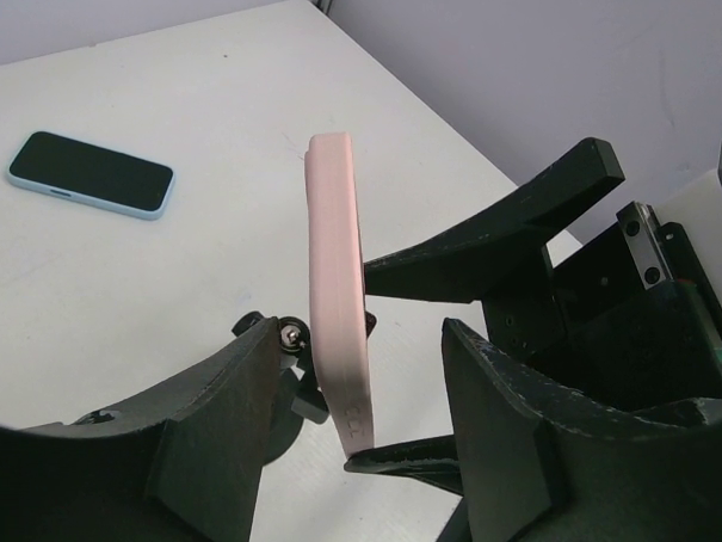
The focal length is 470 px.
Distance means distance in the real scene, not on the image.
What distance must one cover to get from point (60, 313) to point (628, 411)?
1.473 feet

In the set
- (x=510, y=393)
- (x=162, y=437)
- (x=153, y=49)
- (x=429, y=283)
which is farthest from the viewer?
(x=153, y=49)

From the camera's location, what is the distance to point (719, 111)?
0.605 meters

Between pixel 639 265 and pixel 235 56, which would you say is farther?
pixel 235 56

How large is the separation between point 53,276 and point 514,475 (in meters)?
0.477

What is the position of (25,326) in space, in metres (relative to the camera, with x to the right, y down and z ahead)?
(-0.292, 0.048, 0.406)

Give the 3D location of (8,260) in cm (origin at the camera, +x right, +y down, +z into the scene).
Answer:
(-32.3, -0.9, 42.9)

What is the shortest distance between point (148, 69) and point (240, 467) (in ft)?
2.121

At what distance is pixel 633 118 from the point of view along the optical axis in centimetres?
66.9

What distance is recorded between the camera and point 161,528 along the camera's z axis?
2.69 inches

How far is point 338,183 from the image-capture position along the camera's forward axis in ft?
0.387

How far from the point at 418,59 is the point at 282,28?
0.781ft

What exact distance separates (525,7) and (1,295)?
0.742 m

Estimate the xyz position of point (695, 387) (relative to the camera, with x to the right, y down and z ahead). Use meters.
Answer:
(0.101, 0.035, 0.138)

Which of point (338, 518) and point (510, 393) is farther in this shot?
point (338, 518)

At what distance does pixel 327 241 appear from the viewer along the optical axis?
0.361 ft

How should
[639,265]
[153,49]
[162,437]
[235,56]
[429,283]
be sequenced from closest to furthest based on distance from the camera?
[162,437] → [639,265] → [429,283] → [153,49] → [235,56]

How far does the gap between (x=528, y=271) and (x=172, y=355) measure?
1.137 ft

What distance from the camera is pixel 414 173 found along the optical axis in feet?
2.282

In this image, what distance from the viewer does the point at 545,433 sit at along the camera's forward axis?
6.5 centimetres

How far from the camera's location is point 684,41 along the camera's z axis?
0.590 meters

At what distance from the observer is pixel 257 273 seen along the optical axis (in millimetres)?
515
